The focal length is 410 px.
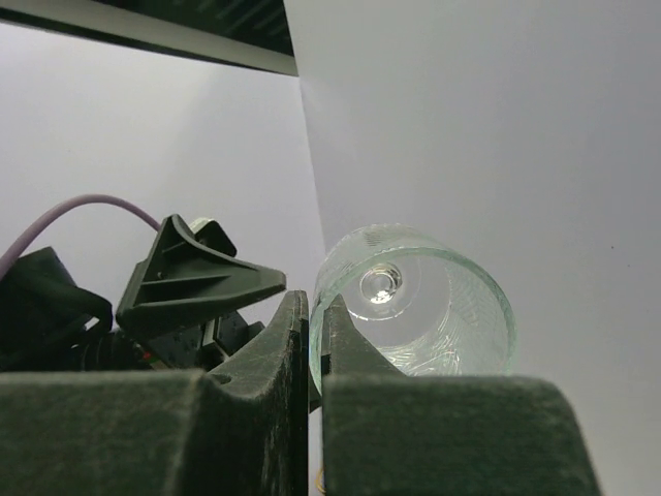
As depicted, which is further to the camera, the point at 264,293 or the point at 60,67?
the point at 60,67

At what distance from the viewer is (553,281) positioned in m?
0.609

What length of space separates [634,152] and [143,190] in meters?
0.710

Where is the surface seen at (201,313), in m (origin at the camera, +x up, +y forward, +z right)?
(-0.031, 0.203, -0.066)

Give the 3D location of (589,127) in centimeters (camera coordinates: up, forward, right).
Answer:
(16.4, 53.4, 34.1)

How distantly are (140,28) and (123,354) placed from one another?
257.6 cm

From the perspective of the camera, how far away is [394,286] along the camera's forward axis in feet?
0.631

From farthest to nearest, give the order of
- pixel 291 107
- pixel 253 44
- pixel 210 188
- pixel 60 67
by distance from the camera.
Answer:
pixel 253 44 → pixel 291 107 → pixel 210 188 → pixel 60 67

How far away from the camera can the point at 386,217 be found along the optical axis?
80.5cm

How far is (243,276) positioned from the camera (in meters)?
0.213

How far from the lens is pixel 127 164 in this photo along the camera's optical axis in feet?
2.109

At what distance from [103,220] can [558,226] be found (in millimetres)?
679

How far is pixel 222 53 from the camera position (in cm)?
262.6

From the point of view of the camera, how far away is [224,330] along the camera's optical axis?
298 millimetres

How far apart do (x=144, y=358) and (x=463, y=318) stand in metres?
0.180

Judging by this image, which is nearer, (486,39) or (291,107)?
(486,39)

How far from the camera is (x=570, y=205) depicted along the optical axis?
1.867 ft

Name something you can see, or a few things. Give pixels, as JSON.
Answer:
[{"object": "glass", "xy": [425, 300]}]
